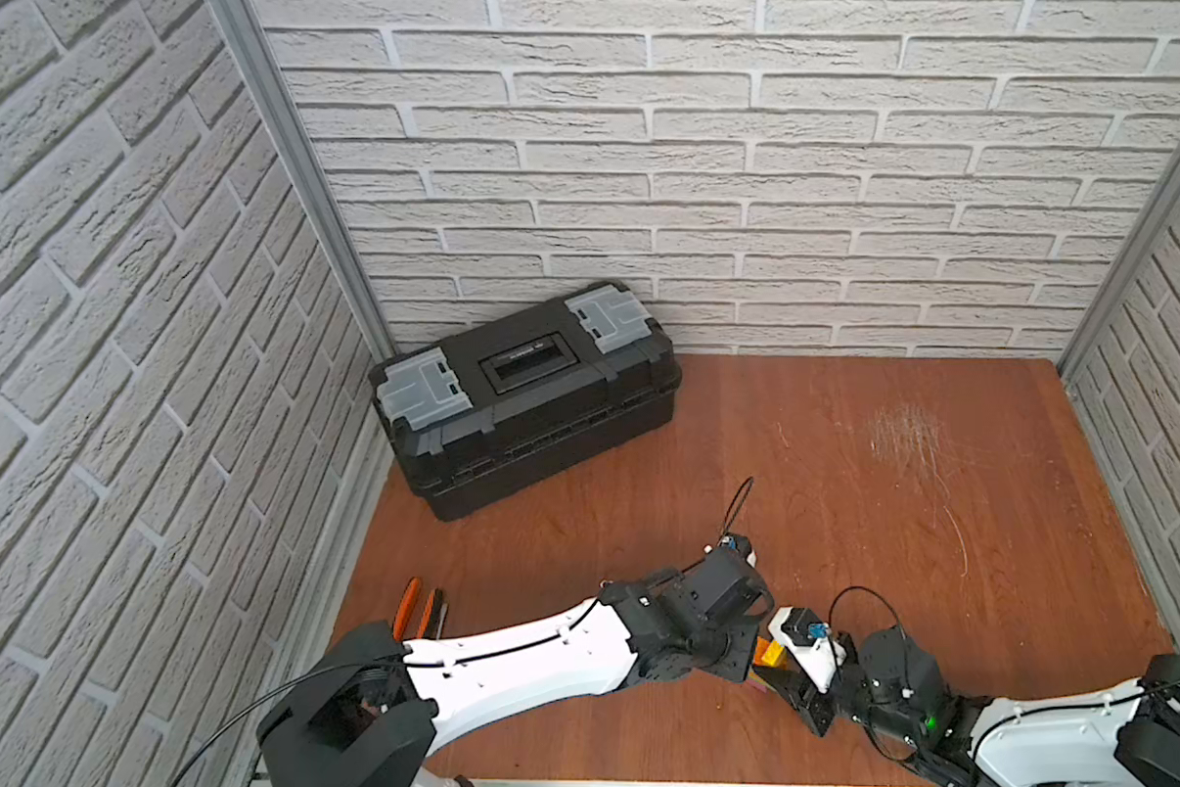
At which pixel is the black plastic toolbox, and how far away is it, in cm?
(482, 430), 92.6 cm
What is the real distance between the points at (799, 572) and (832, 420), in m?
0.291
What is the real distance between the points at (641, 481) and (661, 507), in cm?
5.9
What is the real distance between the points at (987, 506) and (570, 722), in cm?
66.8
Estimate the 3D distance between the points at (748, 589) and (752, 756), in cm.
29.7
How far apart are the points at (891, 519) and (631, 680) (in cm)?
57.0
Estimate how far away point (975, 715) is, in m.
0.665
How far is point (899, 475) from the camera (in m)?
1.089
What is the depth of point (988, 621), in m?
0.941
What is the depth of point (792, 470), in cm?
109.5
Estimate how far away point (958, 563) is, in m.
0.995
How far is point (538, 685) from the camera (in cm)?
50.9
